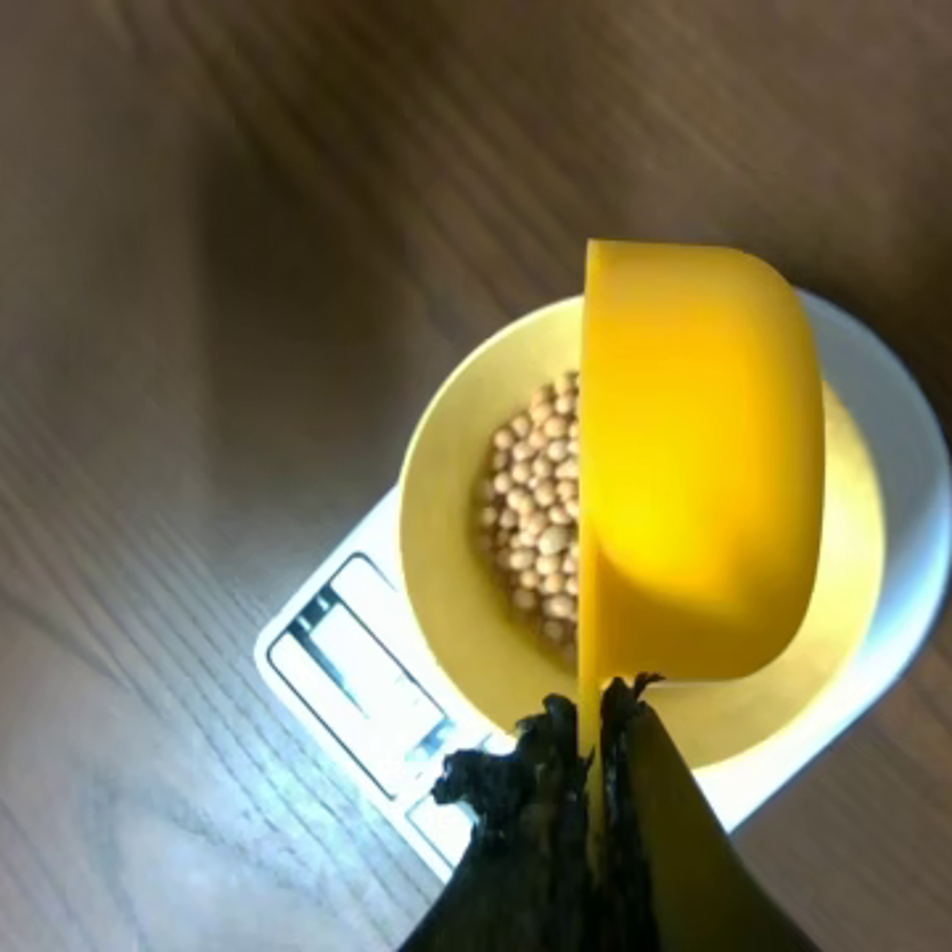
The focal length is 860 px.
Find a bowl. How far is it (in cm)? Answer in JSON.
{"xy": [723, 715], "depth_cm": 22.3}
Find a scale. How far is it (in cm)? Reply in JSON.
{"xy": [347, 665], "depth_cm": 28.8}
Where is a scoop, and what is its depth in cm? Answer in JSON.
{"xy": [699, 371], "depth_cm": 10.3}
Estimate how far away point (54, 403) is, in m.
0.327
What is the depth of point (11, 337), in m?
0.330
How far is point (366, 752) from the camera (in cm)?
28.9
